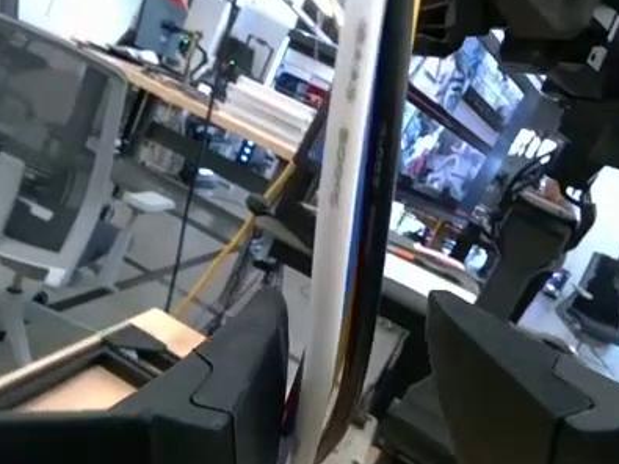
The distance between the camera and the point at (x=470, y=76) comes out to 1.0m.
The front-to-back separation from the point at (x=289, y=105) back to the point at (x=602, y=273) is 1.5m.
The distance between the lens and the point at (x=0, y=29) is 1.4m.
